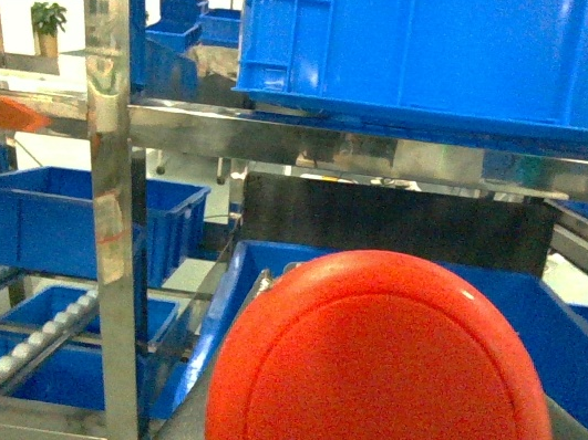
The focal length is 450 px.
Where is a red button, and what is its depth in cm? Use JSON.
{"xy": [381, 351], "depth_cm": 7.0}
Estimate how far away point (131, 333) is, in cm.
46.7
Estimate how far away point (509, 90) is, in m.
0.357
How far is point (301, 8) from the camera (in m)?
0.349
